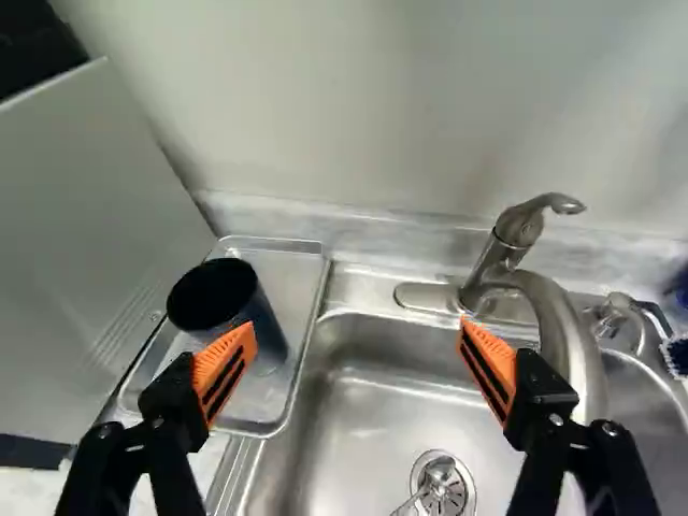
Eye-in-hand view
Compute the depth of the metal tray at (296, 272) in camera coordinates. 48.2 centimeters
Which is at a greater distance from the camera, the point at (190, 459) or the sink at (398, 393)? The sink at (398, 393)
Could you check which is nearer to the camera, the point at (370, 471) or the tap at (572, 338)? The tap at (572, 338)
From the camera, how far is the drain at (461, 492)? 44.5 centimeters
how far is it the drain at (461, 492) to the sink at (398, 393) 18.8 centimeters
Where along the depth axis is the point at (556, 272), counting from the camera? 44.3 centimeters
